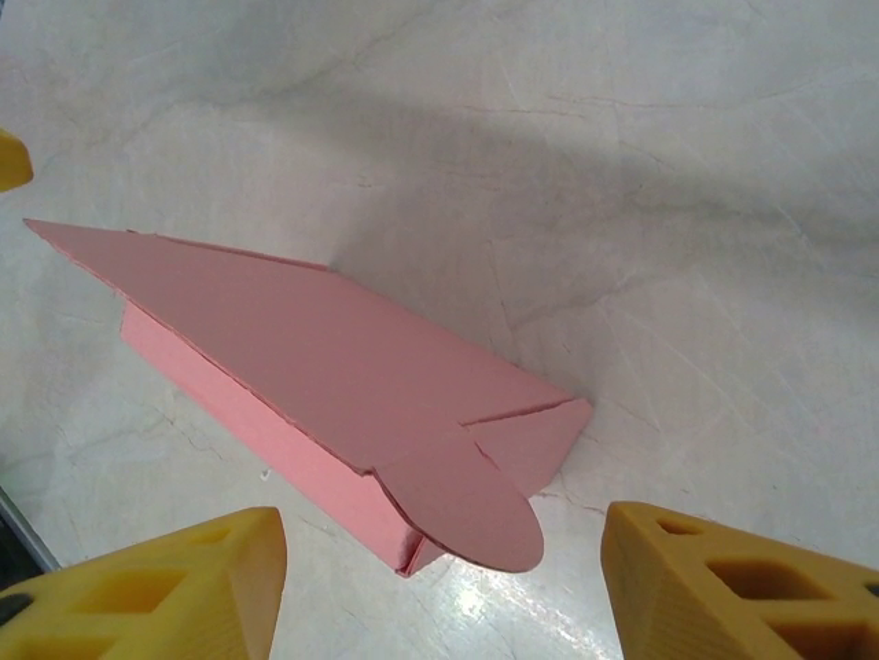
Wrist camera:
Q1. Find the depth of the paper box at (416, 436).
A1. about 0.120 m

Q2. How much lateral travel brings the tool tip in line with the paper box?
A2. left 0.005 m

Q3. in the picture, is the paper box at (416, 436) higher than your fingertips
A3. yes

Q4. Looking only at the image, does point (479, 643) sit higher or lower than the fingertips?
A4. lower

